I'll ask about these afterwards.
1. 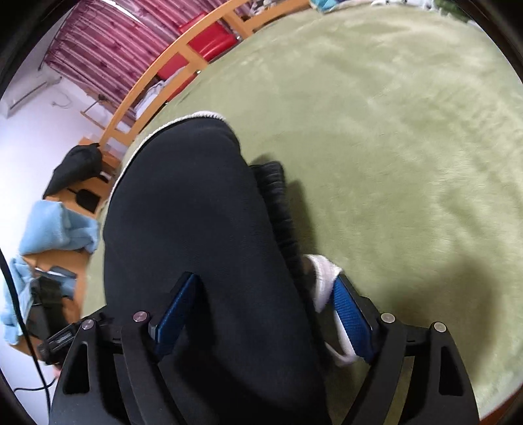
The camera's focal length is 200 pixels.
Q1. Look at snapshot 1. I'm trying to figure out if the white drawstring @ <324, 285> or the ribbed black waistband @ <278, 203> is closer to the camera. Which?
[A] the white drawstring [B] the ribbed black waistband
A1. A

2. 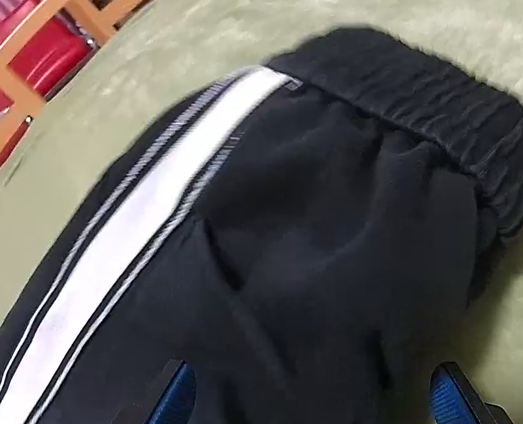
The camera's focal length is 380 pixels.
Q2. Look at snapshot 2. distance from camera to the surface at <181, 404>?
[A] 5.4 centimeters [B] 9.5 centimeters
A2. B

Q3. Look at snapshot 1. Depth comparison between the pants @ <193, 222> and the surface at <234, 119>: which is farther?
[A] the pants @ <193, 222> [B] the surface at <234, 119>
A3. B

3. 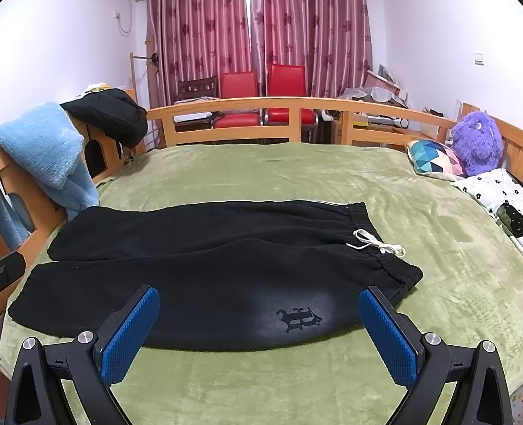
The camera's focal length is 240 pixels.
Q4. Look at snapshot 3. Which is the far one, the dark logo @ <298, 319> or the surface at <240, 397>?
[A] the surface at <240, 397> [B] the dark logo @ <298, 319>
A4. B

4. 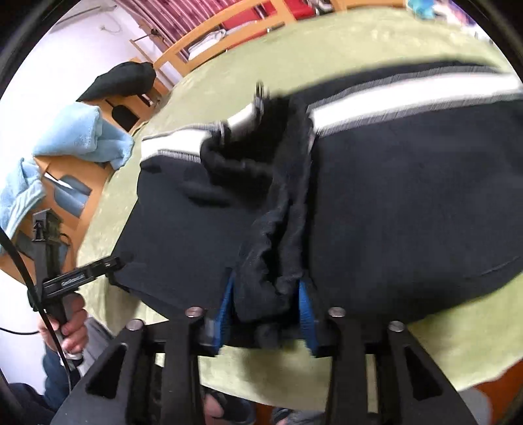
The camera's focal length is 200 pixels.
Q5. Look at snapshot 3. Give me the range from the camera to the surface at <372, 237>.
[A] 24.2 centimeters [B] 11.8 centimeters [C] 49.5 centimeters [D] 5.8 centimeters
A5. C

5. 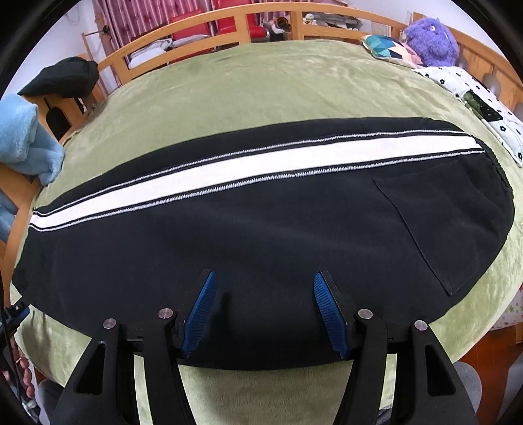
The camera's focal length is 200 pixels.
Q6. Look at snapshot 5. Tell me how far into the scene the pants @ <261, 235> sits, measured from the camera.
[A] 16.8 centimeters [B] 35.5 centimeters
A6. A

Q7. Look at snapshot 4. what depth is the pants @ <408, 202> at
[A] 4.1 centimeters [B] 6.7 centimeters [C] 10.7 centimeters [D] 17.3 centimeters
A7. C

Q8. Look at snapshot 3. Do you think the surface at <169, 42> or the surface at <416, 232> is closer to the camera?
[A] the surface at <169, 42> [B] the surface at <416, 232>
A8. B

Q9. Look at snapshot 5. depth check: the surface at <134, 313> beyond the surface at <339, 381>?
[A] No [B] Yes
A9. B

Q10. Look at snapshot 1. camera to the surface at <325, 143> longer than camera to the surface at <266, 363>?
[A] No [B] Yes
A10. B

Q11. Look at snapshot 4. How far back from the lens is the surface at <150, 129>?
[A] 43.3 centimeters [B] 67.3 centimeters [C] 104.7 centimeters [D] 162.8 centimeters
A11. B

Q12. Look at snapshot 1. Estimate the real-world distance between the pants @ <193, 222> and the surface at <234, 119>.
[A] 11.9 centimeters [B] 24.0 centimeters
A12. B

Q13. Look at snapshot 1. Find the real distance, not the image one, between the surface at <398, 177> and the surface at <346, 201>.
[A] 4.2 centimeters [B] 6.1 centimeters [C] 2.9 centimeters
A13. A

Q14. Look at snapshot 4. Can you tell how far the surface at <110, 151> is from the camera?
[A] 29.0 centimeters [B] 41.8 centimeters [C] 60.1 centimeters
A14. C

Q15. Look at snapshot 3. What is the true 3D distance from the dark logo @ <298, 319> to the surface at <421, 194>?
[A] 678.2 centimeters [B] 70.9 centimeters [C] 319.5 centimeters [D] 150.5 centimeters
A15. B

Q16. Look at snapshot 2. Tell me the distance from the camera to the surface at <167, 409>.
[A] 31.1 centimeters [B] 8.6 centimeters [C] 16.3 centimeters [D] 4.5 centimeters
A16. B

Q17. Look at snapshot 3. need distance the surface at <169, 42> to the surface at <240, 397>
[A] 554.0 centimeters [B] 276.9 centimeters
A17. B

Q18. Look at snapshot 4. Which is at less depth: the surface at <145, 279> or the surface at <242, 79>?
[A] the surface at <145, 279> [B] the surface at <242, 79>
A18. A

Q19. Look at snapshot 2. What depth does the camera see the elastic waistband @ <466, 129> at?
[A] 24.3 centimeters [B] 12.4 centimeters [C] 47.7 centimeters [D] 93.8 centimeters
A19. B

